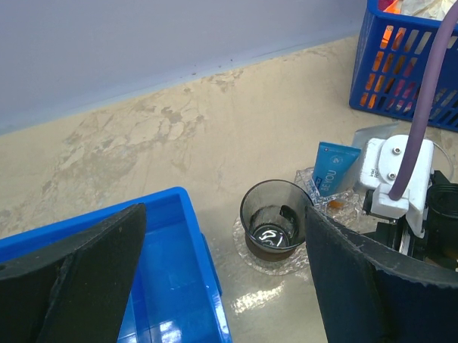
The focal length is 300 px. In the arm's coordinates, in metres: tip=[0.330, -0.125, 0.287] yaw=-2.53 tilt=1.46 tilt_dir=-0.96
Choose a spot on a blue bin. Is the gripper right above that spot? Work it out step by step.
Blue bin: pixel (173, 307)
Spot straight below the gripper: (238, 308)
Error right in the image ~ -0.081 m
Error up in the image ~ 0.001 m
Image right, in the arm's axes = (cos(yaw), sin(yaw)) = (cos(-2.53), sin(-2.53)) = (-0.819, -0.574)
Image up, in the arm's axes = (-sin(yaw), cos(yaw)) = (0.574, -0.819)
Move = error right * image right + error up * image up = -0.081 * (-0.819, -0.574) + 0.001 * (0.574, -0.819) = (0.067, 0.046) m
New position = tip + move = (0.330, -0.125) + (0.067, 0.046) = (0.397, -0.079) m
Distance to move = sqrt(0.067**2 + 0.046**2) = 0.081 m
Lined up (within 0.02 m)? 0.081 >= 0.02, so no
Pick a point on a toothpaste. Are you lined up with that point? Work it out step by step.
Toothpaste: pixel (335, 157)
Spot straight below the gripper: (238, 308)
Error right in the image ~ 0.112 m
Error up in the image ~ 0.129 m
Image right, in the arm's axes = (cos(yaw), sin(yaw)) = (cos(-2.53), sin(-2.53)) = (-0.819, -0.574)
Image up, in the arm's axes = (-sin(yaw), cos(yaw)) = (0.574, -0.819)
Move = error right * image right + error up * image up = 0.112 * (-0.819, -0.574) + 0.129 * (0.574, -0.819) = (-0.018, -0.170) m
New position = tip + move = (0.330, -0.125) + (-0.018, -0.170) = (0.312, -0.295) m
Distance to move = sqrt((-0.018)**2 + (-0.170)**2) = 0.171 m
Lined up (within 0.02 m)? 0.171 >= 0.02, so no
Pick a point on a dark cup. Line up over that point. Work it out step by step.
Dark cup: pixel (273, 206)
Spot straight below the gripper: (238, 308)
Error right in the image ~ 0.046 m
Error up in the image ~ 0.106 m
Image right, in the arm's axes = (cos(yaw), sin(yaw)) = (cos(-2.53), sin(-2.53)) = (-0.819, -0.574)
Image up, in the arm's axes = (-sin(yaw), cos(yaw)) = (0.574, -0.819)
Move = error right * image right + error up * image up = 0.046 * (-0.819, -0.574) + 0.106 * (0.574, -0.819) = (0.023, -0.113) m
New position = tip + move = (0.330, -0.125) + (0.023, -0.113) = (0.353, -0.238) m
Distance to move = sqrt(0.023**2 + (-0.113)**2) = 0.115 m
Already lined up (within 0.02 m)? 0.115 >= 0.02, so no
